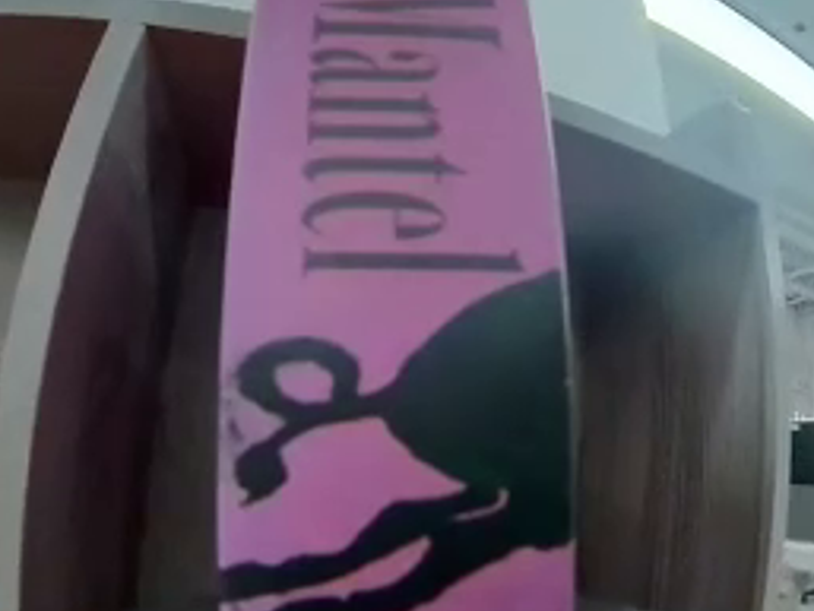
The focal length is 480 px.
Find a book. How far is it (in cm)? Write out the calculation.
Location: (400, 441)
Edge pixels: (220, 471), (571, 471)
Size in pixels = 571 - 220 = 351 px
Physical size ≈ 4.3 cm
Depth = focal length · physical size / size in pixels = 480 · 4.3 / 351 = 5.9 cm
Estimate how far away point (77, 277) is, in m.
0.115
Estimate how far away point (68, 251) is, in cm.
10.8
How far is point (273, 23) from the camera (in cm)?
6.3
